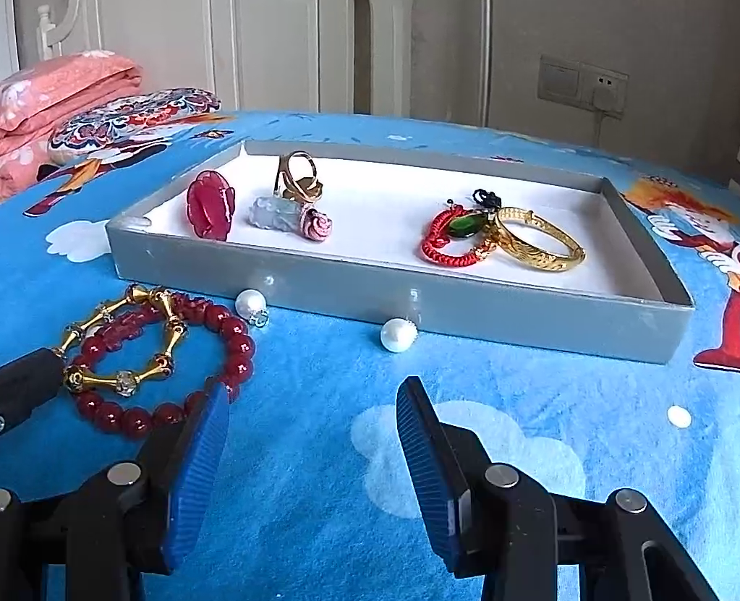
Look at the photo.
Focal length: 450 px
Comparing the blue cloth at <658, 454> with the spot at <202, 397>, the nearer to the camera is the spot at <202, 397>.
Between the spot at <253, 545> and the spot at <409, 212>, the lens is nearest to the spot at <253, 545>.
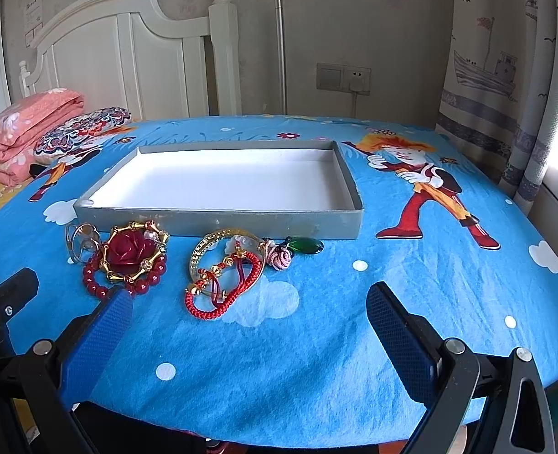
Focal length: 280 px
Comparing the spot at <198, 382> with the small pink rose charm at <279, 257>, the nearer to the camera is the spot at <198, 382>.
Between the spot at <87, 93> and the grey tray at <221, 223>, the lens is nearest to the grey tray at <221, 223>.
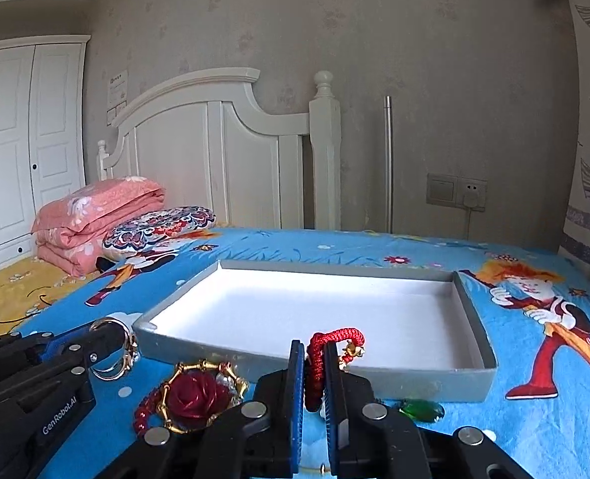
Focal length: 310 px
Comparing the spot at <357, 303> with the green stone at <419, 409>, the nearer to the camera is the green stone at <419, 409>.
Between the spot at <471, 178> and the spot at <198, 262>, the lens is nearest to the spot at <198, 262>.
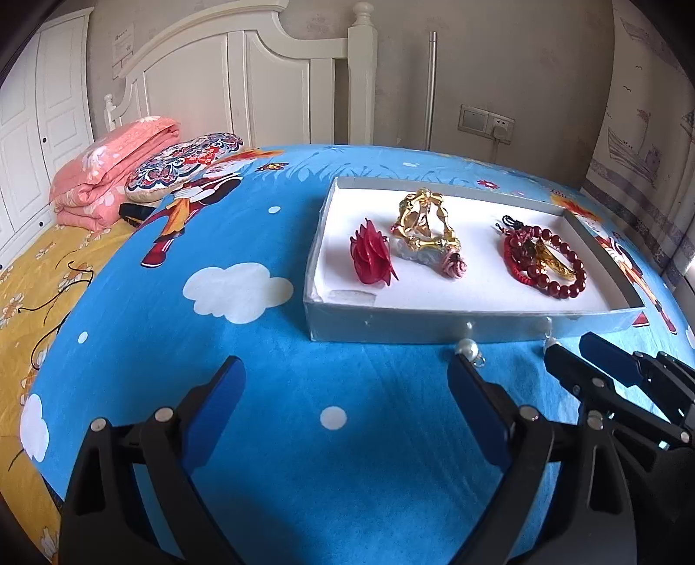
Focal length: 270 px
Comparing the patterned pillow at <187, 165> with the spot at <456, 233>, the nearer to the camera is the spot at <456, 233>.
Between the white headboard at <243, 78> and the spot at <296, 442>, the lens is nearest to the spot at <296, 442>.
